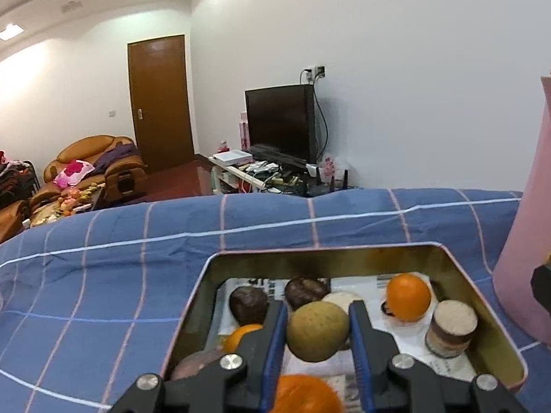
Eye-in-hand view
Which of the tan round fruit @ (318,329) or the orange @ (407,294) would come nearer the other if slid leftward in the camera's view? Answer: the orange
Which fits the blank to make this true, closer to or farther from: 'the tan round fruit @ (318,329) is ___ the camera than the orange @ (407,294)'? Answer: closer to
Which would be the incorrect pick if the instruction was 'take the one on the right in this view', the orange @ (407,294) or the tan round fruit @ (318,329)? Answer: the tan round fruit
